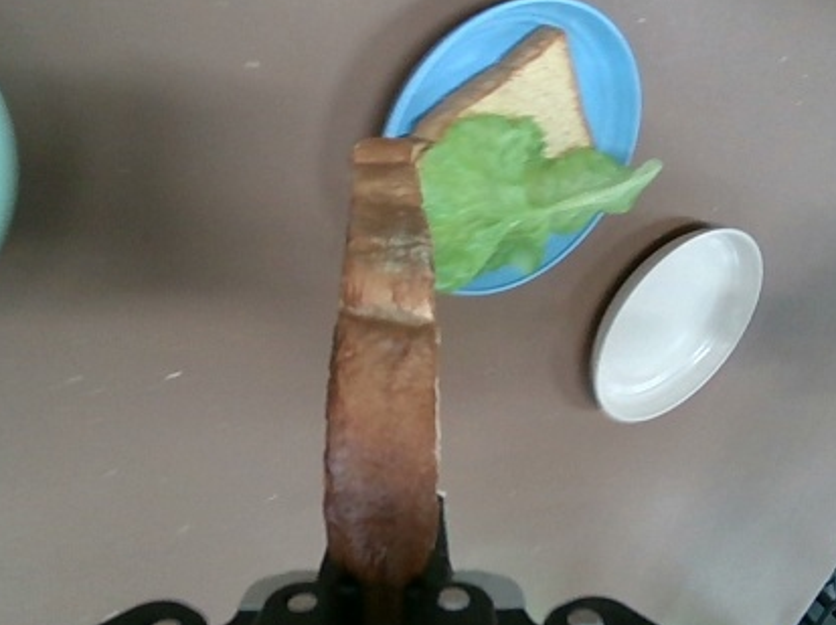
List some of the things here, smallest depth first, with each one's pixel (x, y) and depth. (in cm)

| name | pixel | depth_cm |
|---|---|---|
| bread slice | [381, 502] | 11.6 |
| green lettuce leaf | [492, 197] | 47.1 |
| bread slice | [535, 79] | 47.4 |
| white oval dish | [685, 310] | 72.2 |

